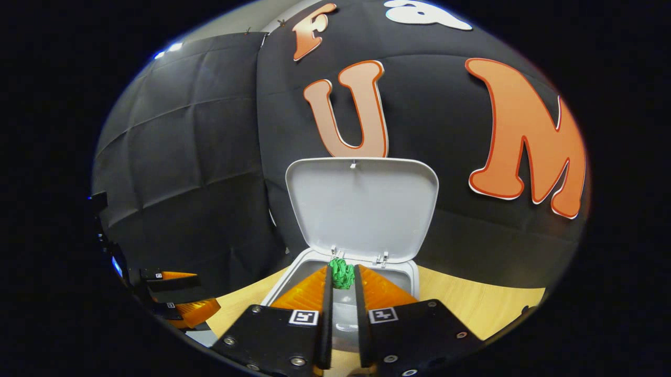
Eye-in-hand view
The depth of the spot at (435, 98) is 8.8 in.
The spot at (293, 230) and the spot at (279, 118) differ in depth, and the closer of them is the spot at (279, 118).
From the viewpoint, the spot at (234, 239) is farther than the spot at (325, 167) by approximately 17.7 in.
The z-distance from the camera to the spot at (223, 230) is 24.0 in.
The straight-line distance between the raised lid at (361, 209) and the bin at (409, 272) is 5.6 in.
